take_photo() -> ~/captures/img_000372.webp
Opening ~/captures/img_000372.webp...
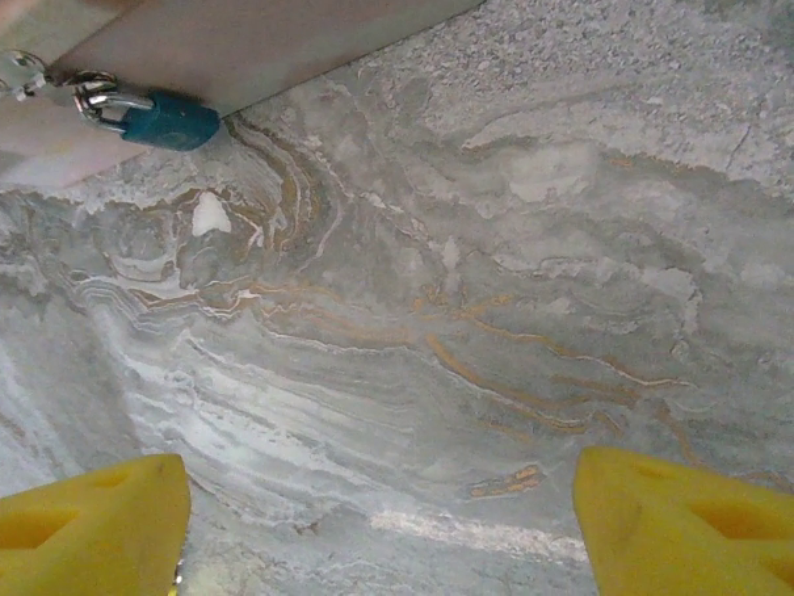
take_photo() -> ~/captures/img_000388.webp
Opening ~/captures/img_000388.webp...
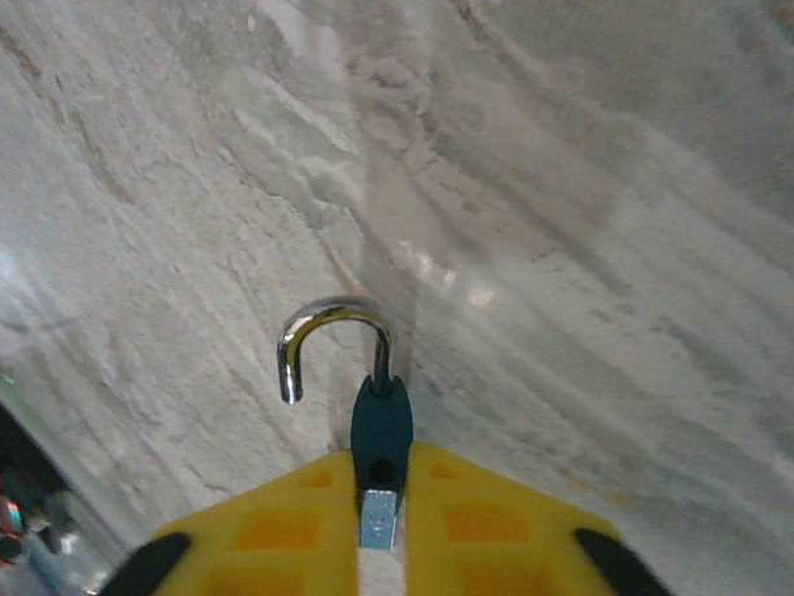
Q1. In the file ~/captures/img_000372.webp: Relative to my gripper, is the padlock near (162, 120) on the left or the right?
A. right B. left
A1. B

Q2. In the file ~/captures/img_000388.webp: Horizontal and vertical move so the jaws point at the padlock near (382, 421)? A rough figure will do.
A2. Right: 0 mm, up: 4 mm

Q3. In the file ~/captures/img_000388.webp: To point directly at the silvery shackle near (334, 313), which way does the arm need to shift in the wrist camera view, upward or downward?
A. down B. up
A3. B

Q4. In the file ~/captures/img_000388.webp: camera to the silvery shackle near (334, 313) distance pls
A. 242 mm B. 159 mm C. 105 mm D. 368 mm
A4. C

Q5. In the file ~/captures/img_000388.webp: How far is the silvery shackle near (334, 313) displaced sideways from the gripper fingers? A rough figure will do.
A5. Left: 9 mm

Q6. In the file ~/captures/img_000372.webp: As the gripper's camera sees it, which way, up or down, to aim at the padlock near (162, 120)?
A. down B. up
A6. B

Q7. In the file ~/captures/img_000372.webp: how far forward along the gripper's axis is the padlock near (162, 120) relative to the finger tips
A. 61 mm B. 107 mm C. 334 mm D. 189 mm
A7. B

